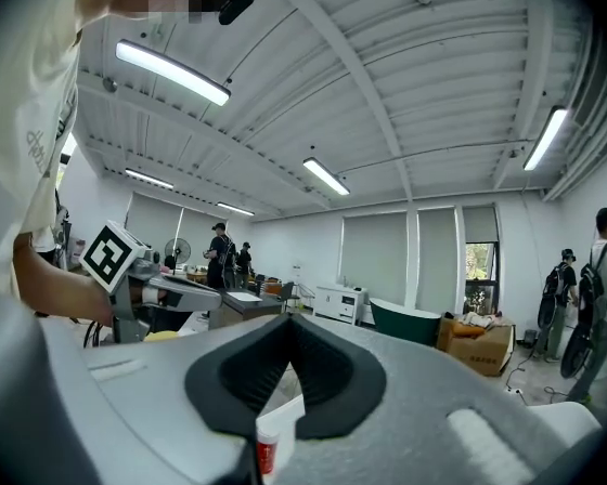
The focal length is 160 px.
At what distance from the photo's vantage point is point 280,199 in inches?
163.76

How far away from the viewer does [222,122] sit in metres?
1.652

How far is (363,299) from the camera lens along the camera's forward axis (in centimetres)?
322.0

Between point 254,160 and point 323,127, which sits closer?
point 323,127

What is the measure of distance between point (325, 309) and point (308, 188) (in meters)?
2.357

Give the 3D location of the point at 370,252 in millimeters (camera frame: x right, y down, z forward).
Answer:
(1450, 227, 3464)

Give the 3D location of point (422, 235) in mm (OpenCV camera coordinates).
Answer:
(2326, -125, 2869)

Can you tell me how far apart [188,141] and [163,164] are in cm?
124.2

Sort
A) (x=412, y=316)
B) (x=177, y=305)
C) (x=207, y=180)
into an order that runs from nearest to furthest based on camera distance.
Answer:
1. (x=177, y=305)
2. (x=412, y=316)
3. (x=207, y=180)

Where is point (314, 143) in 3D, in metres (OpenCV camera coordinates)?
(0.170, -1.340, 2.016)

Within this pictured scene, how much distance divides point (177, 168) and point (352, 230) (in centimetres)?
418.2

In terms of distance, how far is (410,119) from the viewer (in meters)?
1.381

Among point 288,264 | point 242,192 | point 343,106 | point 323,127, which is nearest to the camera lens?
point 343,106

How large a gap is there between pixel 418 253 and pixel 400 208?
100.4 centimetres

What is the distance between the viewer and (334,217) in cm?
409.6

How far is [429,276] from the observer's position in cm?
265.4

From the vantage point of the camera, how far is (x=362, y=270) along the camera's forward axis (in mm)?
3486

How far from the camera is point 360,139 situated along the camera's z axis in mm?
1831

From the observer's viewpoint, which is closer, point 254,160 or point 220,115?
point 220,115

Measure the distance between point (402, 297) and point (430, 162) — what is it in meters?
2.406

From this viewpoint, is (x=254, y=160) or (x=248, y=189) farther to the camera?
(x=248, y=189)

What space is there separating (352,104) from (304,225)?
11.179 feet

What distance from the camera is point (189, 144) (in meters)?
2.033
